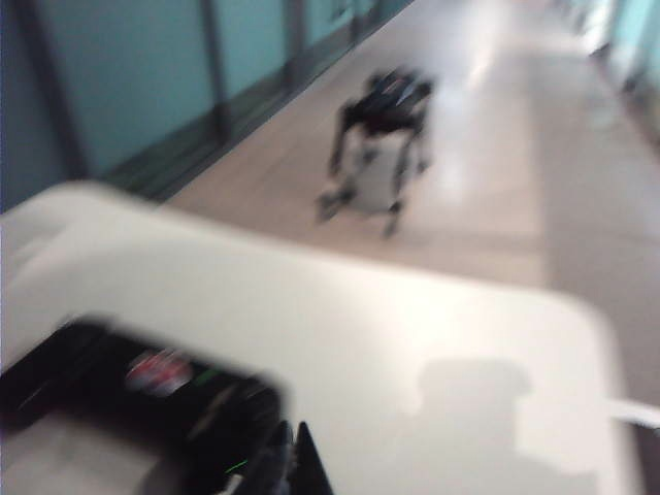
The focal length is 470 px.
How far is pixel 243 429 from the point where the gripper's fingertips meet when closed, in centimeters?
27.4

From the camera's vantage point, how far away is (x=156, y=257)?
22.06 inches

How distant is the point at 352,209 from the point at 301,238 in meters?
0.321

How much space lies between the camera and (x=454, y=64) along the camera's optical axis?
13.830 feet

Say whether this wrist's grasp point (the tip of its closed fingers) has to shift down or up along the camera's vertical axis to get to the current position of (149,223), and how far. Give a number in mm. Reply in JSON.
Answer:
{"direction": "up", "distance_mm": 67}

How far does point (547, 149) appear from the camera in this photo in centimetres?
272.4

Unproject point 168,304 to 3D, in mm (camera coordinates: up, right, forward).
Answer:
(-62, -176, 496)

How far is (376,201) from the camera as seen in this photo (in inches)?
85.04

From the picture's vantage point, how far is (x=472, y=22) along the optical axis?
215.67 inches

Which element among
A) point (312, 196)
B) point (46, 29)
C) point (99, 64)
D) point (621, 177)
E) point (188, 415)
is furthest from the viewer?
point (621, 177)

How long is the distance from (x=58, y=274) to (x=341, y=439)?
371 millimetres

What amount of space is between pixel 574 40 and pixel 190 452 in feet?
19.733

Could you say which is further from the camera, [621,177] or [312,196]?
[621,177]

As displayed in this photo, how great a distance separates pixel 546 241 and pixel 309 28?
93.14 inches

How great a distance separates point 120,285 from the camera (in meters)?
0.518

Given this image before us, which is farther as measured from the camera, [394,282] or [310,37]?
[310,37]

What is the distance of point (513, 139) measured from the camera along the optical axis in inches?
111.30

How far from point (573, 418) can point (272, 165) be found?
217.4cm

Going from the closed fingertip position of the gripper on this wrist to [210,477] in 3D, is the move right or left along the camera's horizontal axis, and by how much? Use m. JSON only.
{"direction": "left", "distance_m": 0.073}

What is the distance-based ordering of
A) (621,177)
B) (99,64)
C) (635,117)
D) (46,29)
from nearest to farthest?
(46,29) → (99,64) → (621,177) → (635,117)

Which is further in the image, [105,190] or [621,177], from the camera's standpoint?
[621,177]

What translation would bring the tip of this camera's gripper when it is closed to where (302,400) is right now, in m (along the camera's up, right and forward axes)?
(-0.096, -0.020, 0.308)

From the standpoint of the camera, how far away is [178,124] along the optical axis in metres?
2.104

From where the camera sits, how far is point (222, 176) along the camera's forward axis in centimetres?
229.6

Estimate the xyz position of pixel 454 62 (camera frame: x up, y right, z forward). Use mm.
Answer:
(1672, 1077, 4286)

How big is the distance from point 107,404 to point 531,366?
0.369 m

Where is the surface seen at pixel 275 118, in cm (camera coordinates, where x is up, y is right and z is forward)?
(81.9, -38.4, 300.2)
